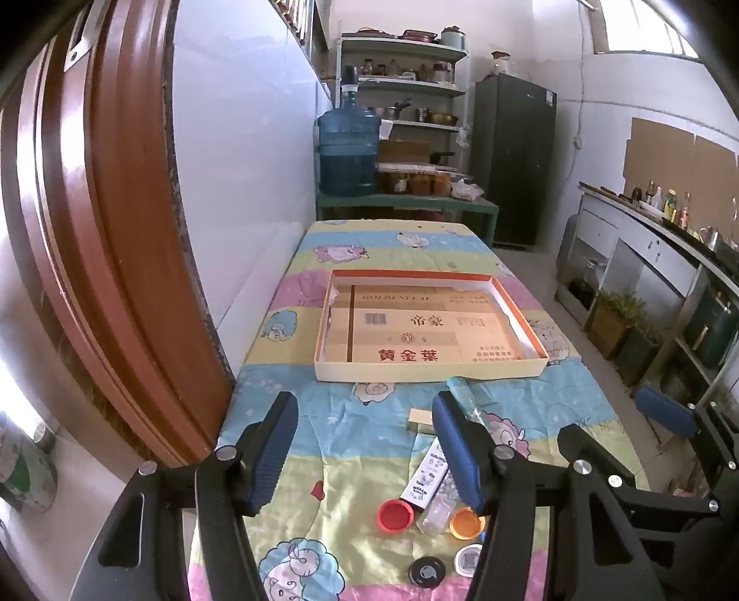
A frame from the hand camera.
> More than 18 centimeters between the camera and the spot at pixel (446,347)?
yes
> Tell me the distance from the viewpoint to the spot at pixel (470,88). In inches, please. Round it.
63 inches.
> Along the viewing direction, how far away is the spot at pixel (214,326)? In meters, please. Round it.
Depth: 0.27 meters.
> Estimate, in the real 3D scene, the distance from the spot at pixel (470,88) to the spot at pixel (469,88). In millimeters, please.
I'd say 20 millimeters.
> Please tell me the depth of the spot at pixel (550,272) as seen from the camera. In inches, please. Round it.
It's 72 inches away.
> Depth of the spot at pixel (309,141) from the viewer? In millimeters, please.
Maybe 837 millimeters.
